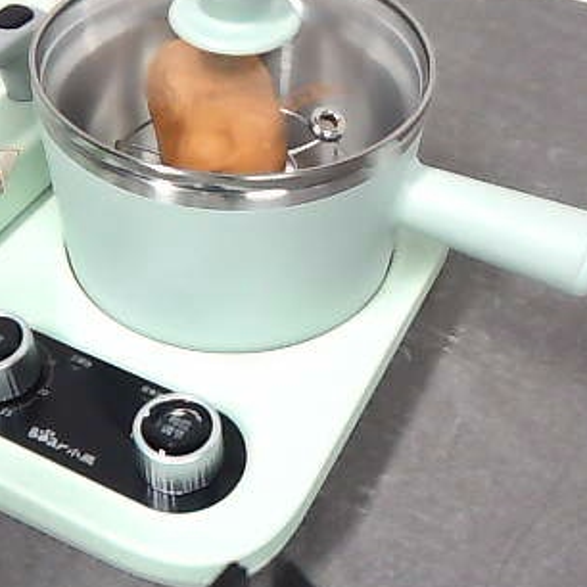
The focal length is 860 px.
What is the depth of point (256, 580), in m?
0.366
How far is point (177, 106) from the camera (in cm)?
35.1
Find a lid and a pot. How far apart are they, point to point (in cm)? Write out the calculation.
Lid: pixel (352, 73), depth ≈ 38.2 cm
Pot: pixel (198, 259), depth ≈ 33.0 cm
Difference in the image plane ≈ 11.0 cm
Depth difference = 38.2 − 33.0 = 5.2 cm
Total distance = √(difference in the image plane² + depth difference²) = √(11.0² + 5.2²) = 12.2 cm
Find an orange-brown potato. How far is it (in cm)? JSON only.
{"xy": [211, 102], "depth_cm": 34.3}
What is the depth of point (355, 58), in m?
0.379
